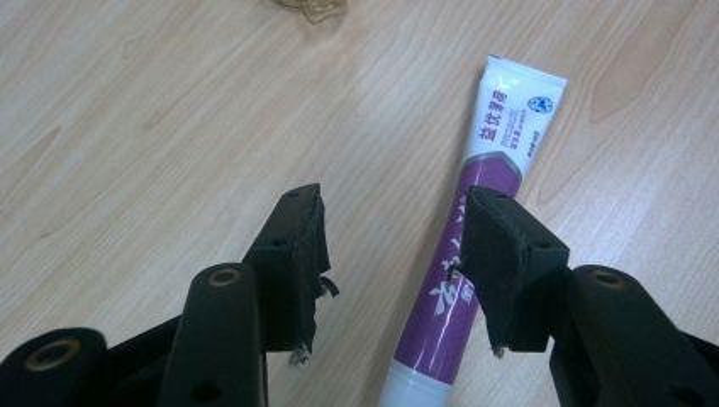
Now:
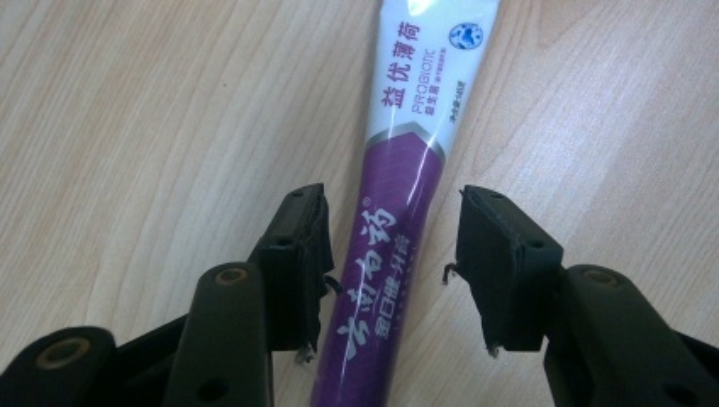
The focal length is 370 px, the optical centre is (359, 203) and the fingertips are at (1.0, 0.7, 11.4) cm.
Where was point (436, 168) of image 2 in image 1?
[515, 187]
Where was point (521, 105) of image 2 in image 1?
[577, 159]
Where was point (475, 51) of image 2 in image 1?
[547, 115]
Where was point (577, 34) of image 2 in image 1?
[620, 117]
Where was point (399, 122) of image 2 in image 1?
[491, 150]
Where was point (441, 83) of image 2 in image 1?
[522, 130]
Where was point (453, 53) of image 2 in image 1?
[531, 113]
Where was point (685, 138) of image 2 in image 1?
[707, 199]
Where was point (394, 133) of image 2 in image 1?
[486, 156]
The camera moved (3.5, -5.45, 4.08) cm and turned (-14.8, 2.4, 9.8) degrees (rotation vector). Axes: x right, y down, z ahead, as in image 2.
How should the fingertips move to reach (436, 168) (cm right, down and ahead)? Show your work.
Same point in image 1: (515, 187)
Lens distortion: small
Without the rotation = (515, 187) rotated by (14.8, -2.4, -9.8) degrees = (492, 63)
Shift in y = 63 - 168 = -105 px
Pixels from centre = 63 - 203 = -140 px
Depth = (focal length · move down - pixels from centre · move ahead) / shift = (370 · (-5.45) - (-140) · 4.08) / (-105) = (-2016.5 - (-571.2)) / (-105) = -1445.3 / (-105) = 13.8 cm
Right of the camera = (x - centre x) · depth / focal length = (436 - 359) · 13.8 / 370 = 2.9 cm
Down from the camera = (y - centre y) · depth / focal length = (168 - 203) · 13.8 / 370 = -1.3 cm
Offset = (right, down, depth) - fingertips = (2.9, -1.3, 13.8) - (1.0, 0.7, 11.4) = (1.9, -2.0, 2.4) cm
Is that point where the fingertips would close? no
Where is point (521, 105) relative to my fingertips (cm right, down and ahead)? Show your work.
Same point in image 1: (577, 159)
Lens distortion: small
Without the rotation = (577, 159) rotated by (14.8, -2.4, -9.8) degrees = (553, 21)
Shift in y = 21 - 105 = -84 px
Pixels from centre = 21 - 203 = -182 px
Depth = (focal length · move down - pixels from centre · move ahead) / shift = (370 · (-5.45) - (-182) · 4.08) / (-84) = (-2016.5 - (-742.56)) / (-84) = -1273.94 / (-84) = 15.2 cm
Right of the camera = (x - centre x) · depth / focal length = (521 - 359) · 15.2 / 370 = 6.7 cm
Down from the camera = (y - centre y) · depth / focal length = (105 - 203) · 15.2 / 370 = -4.0 cm
Offset = (right, down, depth) - fingertips = (6.7, -4.0, 15.2) - (1.0, 0.7, 11.4) = (5.7, -4.7, 3.8) cm
Is that point where the fingertips would close? no
